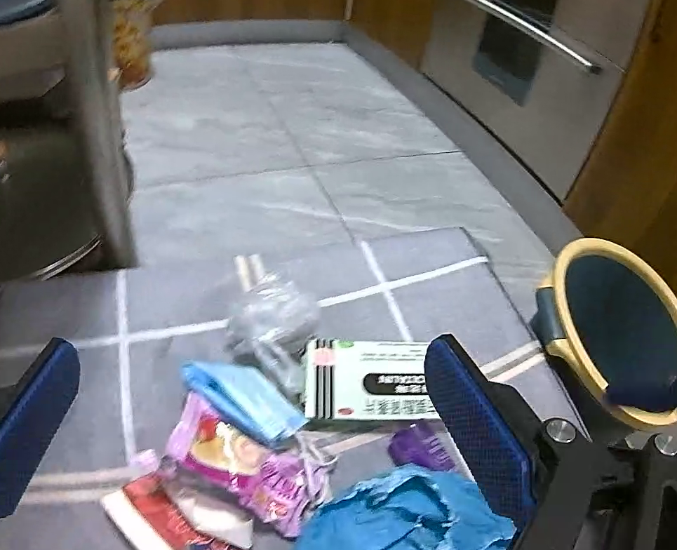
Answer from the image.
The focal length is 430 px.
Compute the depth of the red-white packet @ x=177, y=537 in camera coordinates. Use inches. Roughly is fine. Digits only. 9
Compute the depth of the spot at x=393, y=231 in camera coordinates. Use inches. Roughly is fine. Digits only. 33
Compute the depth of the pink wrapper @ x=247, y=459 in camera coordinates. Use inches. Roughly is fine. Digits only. 10
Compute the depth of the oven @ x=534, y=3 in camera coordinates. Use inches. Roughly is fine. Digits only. 28
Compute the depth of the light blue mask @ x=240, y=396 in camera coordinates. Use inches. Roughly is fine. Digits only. 11
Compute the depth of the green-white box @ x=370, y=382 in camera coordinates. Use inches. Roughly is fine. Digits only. 13
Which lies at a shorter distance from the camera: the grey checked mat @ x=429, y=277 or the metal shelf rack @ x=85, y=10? metal shelf rack
